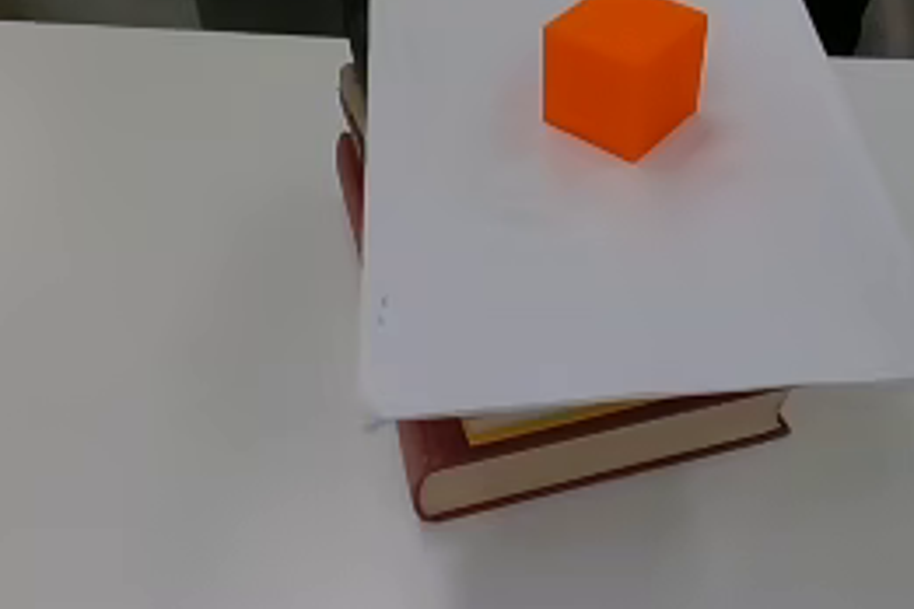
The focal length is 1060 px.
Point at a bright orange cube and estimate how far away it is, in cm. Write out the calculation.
Position in the image: (621, 64)
Opposite edges: (544, 70), (702, 70)
Size in pixels = 702 − 544 = 158 px
Real size ≈ 6.8 cm
Distance from the camera = focal length × real size / size in pixels = 1060 × 6.8 / 158 = 45.6 cm
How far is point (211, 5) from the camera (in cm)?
159.5
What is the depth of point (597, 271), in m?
0.411
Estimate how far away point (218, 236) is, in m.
0.622
